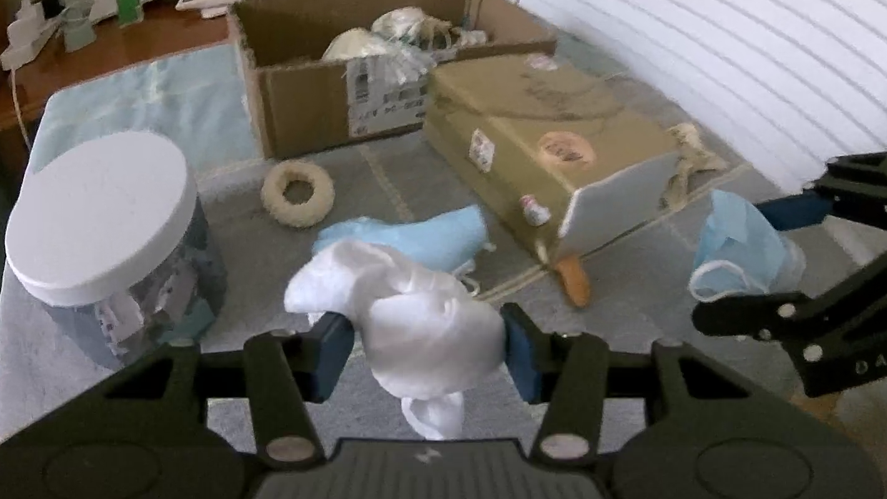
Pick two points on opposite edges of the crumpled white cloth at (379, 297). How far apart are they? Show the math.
True span ≈ 6.2 cm
Endpoints: (326, 247), (473, 386)
Apparent span = √((473 - 326)² + (386 - 247)²) = 202 px
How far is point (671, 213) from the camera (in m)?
0.286
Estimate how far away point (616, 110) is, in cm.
26.0
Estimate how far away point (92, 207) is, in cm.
15.8
